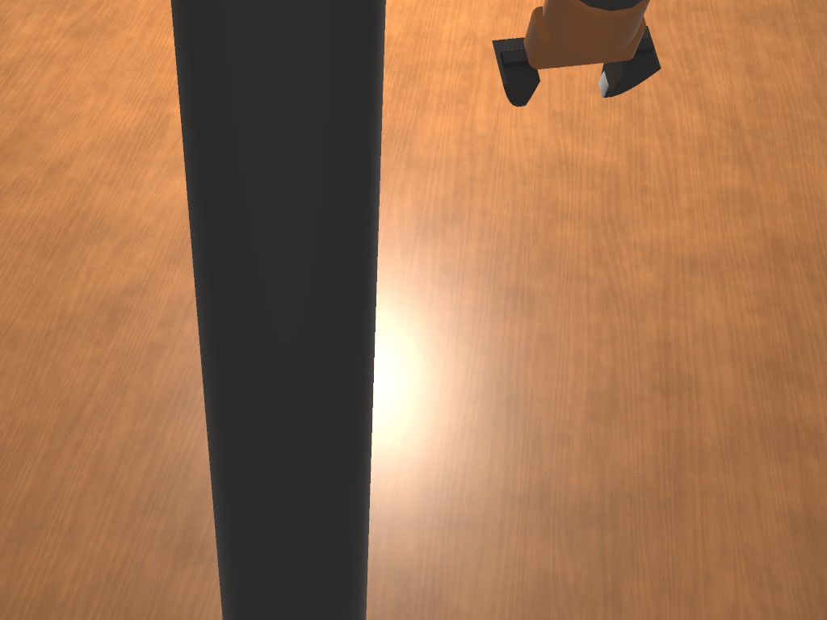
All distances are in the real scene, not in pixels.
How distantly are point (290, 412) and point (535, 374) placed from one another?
2.341ft

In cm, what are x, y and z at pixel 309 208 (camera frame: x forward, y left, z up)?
(33.0, 3.1, 3.0)

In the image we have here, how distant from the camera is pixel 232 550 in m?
0.423

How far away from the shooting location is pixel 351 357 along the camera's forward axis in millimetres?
374

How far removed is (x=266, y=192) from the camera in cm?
32.4

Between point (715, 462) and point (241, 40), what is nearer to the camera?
point (241, 40)

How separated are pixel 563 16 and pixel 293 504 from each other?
42.7 centimetres

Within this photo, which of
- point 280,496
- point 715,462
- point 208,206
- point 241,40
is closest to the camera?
point 241,40

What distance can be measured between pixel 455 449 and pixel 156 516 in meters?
0.267

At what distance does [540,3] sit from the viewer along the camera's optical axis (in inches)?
63.36

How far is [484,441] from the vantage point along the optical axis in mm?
1008

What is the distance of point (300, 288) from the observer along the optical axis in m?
0.345

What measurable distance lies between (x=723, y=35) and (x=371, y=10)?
1.342m

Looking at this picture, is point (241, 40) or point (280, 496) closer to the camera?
point (241, 40)

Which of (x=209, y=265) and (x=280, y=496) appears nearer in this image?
(x=209, y=265)

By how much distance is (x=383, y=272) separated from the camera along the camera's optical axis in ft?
3.865

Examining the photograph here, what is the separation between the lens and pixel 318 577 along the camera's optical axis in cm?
42.6

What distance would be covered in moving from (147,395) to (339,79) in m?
0.788

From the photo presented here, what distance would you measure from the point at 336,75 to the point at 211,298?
8.9 centimetres

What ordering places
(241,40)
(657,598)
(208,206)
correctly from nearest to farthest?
(241,40), (208,206), (657,598)

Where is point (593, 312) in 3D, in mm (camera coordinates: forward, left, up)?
(1133, -183, -2)

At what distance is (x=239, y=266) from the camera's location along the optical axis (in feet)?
1.121

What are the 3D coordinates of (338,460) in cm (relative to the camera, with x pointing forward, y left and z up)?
(39.6, 2.7, -5.4)
